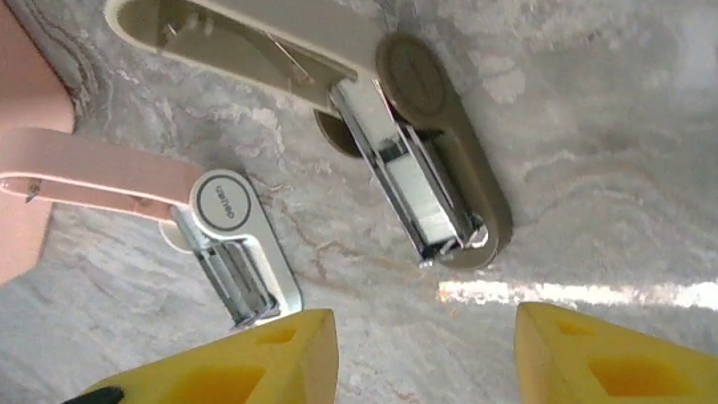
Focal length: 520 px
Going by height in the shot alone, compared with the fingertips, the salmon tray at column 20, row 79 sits higher.
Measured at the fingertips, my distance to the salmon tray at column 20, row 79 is 0.26 m.
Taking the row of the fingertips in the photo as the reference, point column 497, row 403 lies below it.
